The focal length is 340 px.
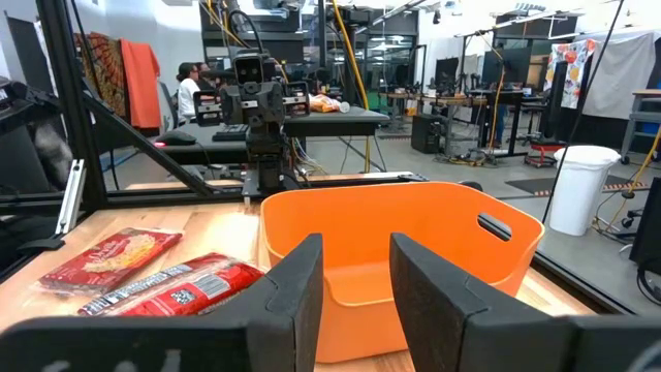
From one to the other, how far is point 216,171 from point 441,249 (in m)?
0.78

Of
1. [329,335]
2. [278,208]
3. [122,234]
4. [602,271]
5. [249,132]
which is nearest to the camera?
[329,335]

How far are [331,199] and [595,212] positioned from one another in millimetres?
3086

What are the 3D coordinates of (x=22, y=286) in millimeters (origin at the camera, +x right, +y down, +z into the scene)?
(-390, 126, 421)

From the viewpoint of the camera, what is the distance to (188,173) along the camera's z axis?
2.442ft

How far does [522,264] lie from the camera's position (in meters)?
0.29

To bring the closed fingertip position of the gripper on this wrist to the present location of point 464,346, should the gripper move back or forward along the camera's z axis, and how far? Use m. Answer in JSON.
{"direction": "back", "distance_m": 0.049}

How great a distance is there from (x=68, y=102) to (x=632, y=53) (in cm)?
539.5

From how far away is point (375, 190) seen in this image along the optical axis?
0.43m

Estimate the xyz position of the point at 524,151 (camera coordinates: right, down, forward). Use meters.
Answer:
(2.498, -0.459, 4.245)

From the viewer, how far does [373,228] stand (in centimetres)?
44.4

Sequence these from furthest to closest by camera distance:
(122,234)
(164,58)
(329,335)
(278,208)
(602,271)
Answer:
1. (164,58)
2. (602,271)
3. (122,234)
4. (278,208)
5. (329,335)

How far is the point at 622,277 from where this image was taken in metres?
1.95

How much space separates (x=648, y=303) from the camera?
1715mm

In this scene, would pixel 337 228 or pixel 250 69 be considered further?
pixel 250 69

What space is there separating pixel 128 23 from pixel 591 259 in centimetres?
562.8

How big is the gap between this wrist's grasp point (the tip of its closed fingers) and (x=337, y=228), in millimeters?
327

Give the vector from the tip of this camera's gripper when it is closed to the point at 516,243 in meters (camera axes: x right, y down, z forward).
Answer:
(0.184, 0.039, 0.235)

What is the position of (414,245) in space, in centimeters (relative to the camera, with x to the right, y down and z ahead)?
(2.5, 1.7, 9.5)

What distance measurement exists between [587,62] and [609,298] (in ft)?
14.16

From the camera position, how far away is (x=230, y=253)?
52.4cm

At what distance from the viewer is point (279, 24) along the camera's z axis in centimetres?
452.4

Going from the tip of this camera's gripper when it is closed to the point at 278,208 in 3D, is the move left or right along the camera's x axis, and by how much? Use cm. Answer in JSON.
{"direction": "left", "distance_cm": 7.0}

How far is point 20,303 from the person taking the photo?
0.39 meters

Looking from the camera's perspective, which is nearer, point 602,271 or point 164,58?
point 602,271

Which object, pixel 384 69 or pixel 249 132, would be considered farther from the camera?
pixel 384 69

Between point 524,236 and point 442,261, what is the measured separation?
0.989 ft
